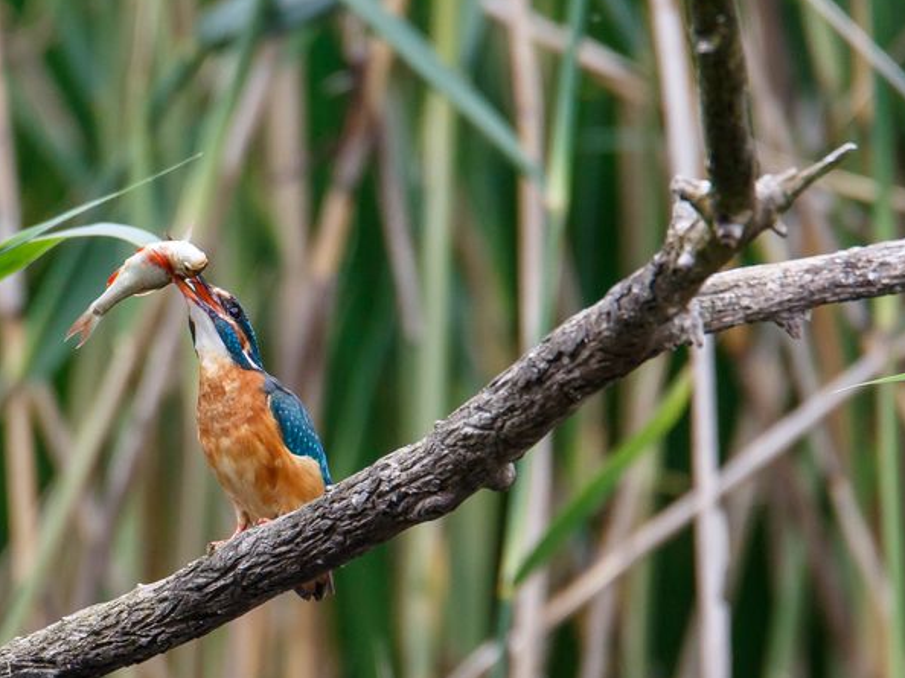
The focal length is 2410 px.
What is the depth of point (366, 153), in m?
1.44
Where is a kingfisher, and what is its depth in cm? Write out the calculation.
Location: (250, 419)
Edge pixels: (198, 276), (317, 599)
Apparent size = sqrt((317 - 198)^2 + (599 - 276)^2) = 344 px
Real size ≈ 17.1 cm
Distance from the camera = focal length * real size / apparent size = 2410 * 17.1 / 344 = 119.8 cm
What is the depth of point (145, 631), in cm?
87.1
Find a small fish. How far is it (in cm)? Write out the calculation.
Location: (142, 279)
Edge pixels: (63, 339), (197, 246)
Apparent size = sqrt((197 - 63)^2 + (339 - 246)^2) = 163 px
Real size ≈ 6.7 cm
Distance from the camera = focal length * real size / apparent size = 2410 * 6.7 / 163 = 99.1 cm
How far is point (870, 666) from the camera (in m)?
1.50
